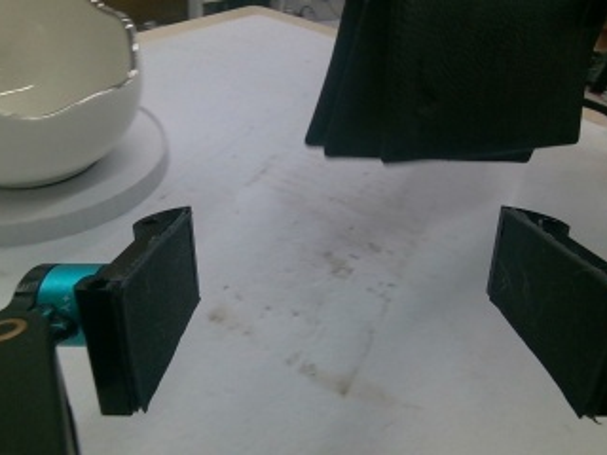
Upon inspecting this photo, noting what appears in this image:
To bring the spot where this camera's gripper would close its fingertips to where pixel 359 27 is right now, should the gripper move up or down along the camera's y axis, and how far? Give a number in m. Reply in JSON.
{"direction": "up", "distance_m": 0.078}

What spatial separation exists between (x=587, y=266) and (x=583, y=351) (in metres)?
0.016

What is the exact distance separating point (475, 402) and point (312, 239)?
0.124 metres

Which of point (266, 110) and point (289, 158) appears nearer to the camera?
point (289, 158)

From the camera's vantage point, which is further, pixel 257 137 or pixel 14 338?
pixel 257 137

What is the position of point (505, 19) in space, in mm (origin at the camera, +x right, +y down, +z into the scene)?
(85, -88, 172)

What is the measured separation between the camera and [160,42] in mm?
510

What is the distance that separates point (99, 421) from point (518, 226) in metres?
0.156

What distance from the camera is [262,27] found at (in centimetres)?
62.6

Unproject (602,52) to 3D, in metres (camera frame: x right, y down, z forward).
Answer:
(0.214, -0.126, 0.290)

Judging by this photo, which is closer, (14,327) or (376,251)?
(14,327)

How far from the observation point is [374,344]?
0.657ft

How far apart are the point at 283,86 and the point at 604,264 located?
42.1 centimetres

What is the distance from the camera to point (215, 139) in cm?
33.8

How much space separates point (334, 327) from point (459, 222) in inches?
5.69

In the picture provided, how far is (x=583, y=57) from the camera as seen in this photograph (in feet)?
0.696

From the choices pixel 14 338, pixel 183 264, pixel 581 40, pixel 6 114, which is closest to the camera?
pixel 14 338

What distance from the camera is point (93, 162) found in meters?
0.238

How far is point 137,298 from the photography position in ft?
0.243

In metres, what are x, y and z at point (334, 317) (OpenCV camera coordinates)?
(0.016, 0.046, 0.210)

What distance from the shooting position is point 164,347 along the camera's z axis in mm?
85

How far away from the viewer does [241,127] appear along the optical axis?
0.360m

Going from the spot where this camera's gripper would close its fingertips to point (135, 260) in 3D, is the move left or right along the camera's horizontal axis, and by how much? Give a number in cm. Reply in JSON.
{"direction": "left", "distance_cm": 4.3}

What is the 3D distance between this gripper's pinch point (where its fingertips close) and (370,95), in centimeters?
7.4

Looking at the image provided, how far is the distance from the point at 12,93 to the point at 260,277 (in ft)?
0.662

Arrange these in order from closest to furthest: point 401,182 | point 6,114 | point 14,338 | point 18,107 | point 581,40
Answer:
point 14,338
point 6,114
point 581,40
point 18,107
point 401,182

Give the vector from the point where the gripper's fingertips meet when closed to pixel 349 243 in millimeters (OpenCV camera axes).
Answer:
(18, 4, 146)
